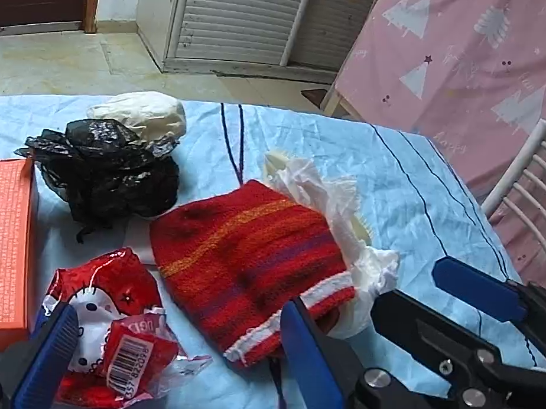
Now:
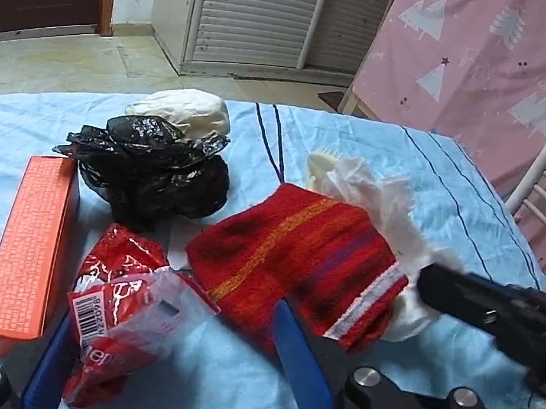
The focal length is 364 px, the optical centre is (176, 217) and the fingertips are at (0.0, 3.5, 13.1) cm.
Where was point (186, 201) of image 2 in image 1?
[137, 200]
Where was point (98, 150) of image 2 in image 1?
[54, 153]
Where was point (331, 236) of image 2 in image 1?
[283, 234]
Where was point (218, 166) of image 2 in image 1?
[169, 167]
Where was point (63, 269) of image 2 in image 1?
[34, 264]
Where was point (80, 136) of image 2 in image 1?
[38, 140]
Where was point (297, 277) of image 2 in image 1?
[241, 268]
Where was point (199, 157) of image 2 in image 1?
[149, 159]
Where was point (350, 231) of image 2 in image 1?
[303, 233]
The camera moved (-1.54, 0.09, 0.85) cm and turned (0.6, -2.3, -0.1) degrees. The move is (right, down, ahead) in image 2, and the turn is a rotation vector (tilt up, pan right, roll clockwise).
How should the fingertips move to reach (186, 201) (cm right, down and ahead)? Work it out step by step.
Same point in image 1: (137, 200)
Lens distortion: small
Corrected for the turn = (137, 200) rotated by (-0.6, 2.3, 0.1) degrees = (152, 204)
Parallax in x = 152 - 186 = -34 px
Pixels from centre = 152 - 176 = -24 px
Depth = (focal length * move right - pixels from centre * move ahead) / parallax = (364 * (-1.54) - (-24) * 0.85) / (-34) = (-560.56 - (-20.4)) / (-34) = -540.16 / (-34) = 15.9 cm
Right of the camera = (x - centre x) * depth / focal length = (186 - 176) * 15.9 / 364 = 0.4 cm
Down from the camera = (y - centre y) * depth / focal length = (201 - 217) * 15.9 / 364 = -0.7 cm
Offset = (right, down, depth) - fingertips = (0.4, -0.7, 15.9) - (0.0, 3.5, 13.1) = (0.4, -4.2, 2.8) cm
Between the fingers? no
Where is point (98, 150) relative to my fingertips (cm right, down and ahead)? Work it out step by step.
Same point in image 1: (54, 153)
Lens distortion: too large to triangulate
Depth by eye ≈ 14.7 cm
Right of the camera = (x - centre x) * depth / focal length = (98 - 176) * 14.7 / 364 = -3.1 cm
Down from the camera = (y - centre y) * depth / focal length = (150 - 217) * 14.7 / 364 = -2.7 cm
Offset = (right, down, depth) - fingertips = (-3.1, -2.7, 14.7) - (0.0, 3.5, 13.1) = (-3.1, -6.2, 1.6) cm
Between the fingers? no
